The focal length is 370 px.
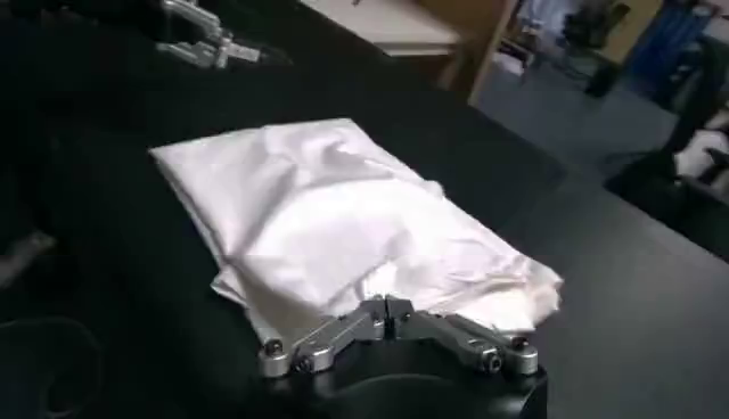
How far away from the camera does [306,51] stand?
0.65 m

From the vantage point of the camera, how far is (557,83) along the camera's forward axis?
4.42m

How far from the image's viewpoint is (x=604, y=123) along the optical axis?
12.555 feet

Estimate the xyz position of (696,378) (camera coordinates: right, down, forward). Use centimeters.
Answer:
(28.2, 14.0, 31.5)

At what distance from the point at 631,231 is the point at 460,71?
0.94 metres

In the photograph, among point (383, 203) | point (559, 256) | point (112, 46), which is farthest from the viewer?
point (112, 46)

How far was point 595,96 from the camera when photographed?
177.59 inches

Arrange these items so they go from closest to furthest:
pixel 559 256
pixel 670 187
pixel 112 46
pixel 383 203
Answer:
pixel 383 203
pixel 559 256
pixel 112 46
pixel 670 187

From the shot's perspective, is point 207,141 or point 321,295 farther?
point 207,141

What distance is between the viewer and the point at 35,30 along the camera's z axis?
45.8 centimetres

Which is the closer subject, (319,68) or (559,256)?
(559,256)

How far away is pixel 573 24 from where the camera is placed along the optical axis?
205.46 inches

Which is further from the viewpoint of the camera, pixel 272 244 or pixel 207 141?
pixel 207 141

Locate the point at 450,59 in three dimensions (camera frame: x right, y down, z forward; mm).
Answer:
(287, -529, 1267)

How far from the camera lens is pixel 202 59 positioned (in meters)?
0.29

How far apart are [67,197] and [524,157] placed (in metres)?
0.56

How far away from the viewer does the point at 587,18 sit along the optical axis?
5118mm

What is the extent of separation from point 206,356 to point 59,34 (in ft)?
1.63

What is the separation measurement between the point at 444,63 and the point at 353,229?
1161 mm

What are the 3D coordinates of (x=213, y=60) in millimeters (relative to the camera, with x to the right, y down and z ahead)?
(-120, -120, 289)

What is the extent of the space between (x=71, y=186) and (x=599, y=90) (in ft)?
17.69

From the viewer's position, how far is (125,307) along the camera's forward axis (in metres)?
0.23

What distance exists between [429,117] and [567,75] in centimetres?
521.1
